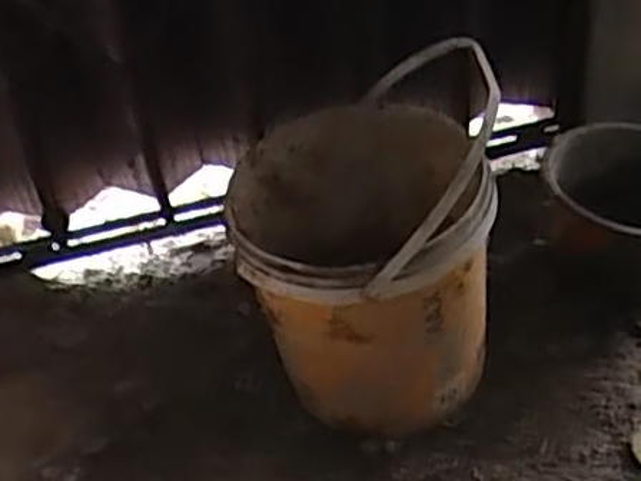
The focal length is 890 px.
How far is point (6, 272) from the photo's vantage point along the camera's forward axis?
54.01 inches

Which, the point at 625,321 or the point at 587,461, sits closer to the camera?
the point at 587,461

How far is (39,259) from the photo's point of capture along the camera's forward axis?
140.5 centimetres

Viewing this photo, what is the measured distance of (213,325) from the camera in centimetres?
127.9

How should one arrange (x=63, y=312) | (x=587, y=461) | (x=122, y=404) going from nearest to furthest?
(x=587, y=461) → (x=122, y=404) → (x=63, y=312)

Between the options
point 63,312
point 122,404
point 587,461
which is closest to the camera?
point 587,461

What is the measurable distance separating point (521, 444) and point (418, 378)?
176mm

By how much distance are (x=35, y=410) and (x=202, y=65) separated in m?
0.534

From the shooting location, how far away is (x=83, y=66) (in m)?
1.198

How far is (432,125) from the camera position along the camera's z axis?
105.7 centimetres

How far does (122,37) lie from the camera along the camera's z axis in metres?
1.243

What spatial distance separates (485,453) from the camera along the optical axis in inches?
42.40

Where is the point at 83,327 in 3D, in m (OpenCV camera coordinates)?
(-0.348, 0.127, 1.318)

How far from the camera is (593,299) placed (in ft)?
4.082

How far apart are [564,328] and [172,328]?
21.84 inches

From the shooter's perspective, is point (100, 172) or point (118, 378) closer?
point (118, 378)

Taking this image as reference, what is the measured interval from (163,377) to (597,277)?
60.9 centimetres

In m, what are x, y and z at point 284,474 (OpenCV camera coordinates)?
(-0.044, 0.280, 1.065)

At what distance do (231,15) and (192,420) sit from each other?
0.554 metres

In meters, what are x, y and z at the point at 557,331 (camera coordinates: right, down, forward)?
(0.326, 0.125, 1.218)

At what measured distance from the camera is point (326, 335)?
976 millimetres

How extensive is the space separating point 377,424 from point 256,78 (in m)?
0.547

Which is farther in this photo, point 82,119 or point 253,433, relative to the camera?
point 82,119
